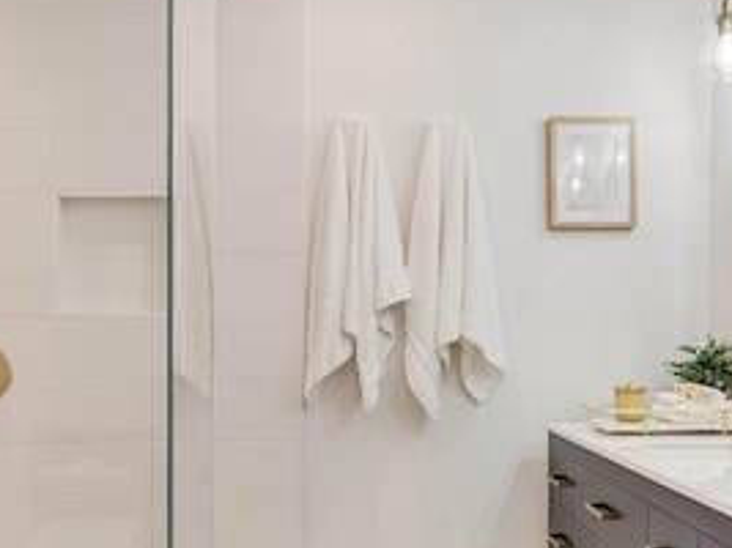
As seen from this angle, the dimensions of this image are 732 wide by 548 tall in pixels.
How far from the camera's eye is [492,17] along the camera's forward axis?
10.4 feet

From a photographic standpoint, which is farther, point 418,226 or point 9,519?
point 418,226

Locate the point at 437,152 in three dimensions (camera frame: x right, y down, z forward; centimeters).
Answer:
(23, -39, 303)

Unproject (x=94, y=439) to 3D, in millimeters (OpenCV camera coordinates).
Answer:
(-525, 325, 1841)

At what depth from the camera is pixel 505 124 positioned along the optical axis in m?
3.13

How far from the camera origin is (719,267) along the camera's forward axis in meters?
3.02

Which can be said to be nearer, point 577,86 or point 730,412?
point 730,412

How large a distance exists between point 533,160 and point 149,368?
5.71ft

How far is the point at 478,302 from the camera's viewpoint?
298 cm

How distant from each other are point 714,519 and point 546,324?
1600 mm

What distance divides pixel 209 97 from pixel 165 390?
878mm

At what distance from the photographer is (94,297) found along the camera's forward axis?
5.97ft

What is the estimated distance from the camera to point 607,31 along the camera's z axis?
10.3 feet

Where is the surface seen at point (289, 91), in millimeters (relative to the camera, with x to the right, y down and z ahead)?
(-246, -594, 3139)

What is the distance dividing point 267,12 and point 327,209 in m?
0.70

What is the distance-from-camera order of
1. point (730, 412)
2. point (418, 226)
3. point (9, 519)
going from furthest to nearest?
point (418, 226), point (730, 412), point (9, 519)

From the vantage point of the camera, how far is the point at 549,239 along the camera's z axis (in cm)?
311

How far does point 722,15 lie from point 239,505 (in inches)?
83.3

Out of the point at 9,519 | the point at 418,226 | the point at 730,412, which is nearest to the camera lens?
the point at 9,519

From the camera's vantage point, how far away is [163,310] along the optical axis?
1806 millimetres

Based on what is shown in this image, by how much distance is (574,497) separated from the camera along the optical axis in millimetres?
2599

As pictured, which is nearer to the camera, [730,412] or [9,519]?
[9,519]

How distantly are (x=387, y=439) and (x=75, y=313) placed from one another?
1470 mm
